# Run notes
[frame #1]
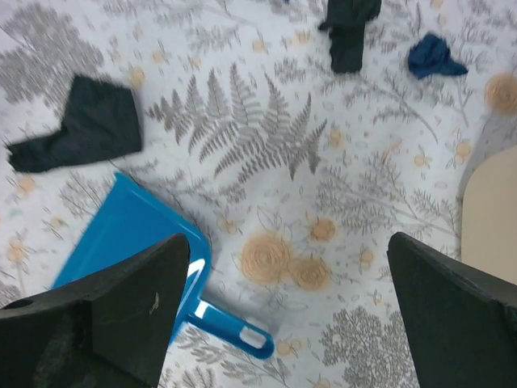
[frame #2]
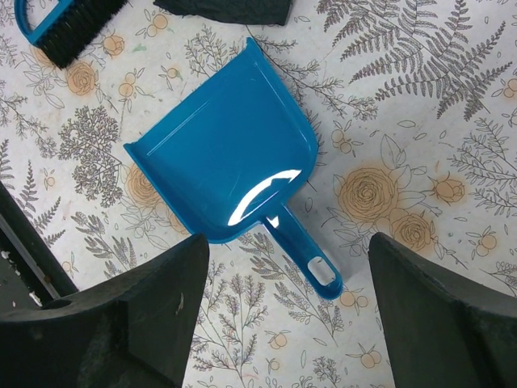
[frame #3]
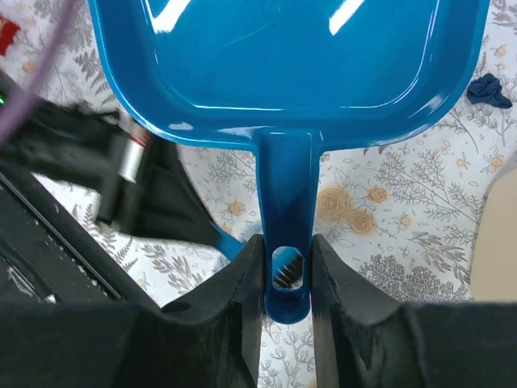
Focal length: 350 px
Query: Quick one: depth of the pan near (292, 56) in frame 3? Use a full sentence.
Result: The z-distance from the camera to the pan near (292, 56) in frame 3 is 11.6 centimeters.
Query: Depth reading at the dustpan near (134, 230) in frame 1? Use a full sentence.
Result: Measured from the camera, the dustpan near (134, 230) in frame 1 is 30.7 centimeters away.
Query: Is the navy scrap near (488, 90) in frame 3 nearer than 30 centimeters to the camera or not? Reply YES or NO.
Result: NO
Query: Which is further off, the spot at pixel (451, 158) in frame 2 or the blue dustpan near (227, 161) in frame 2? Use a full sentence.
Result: Of the spot at pixel (451, 158) in frame 2 and the blue dustpan near (227, 161) in frame 2, the one with the larger depth is the blue dustpan near (227, 161) in frame 2.
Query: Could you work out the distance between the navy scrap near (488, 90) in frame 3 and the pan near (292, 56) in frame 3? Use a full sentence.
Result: Measured in 3D, the distance from the navy scrap near (488, 90) in frame 3 to the pan near (292, 56) in frame 3 is 38.9 centimeters.
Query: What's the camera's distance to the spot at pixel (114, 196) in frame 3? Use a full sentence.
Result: The spot at pixel (114, 196) in frame 3 has a depth from the camera of 26.7 centimeters.
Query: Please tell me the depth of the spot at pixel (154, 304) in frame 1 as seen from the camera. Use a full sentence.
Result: Looking through the camera, the spot at pixel (154, 304) in frame 1 is about 11.4 centimeters away.
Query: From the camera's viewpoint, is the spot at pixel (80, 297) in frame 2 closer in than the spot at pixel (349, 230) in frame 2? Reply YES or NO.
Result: YES
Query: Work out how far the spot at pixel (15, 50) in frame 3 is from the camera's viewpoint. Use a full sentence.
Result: The distance from the camera to the spot at pixel (15, 50) in frame 3 is 52.3 centimeters.
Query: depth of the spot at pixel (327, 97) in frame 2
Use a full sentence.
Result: The spot at pixel (327, 97) in frame 2 is at a depth of 25.6 centimeters.
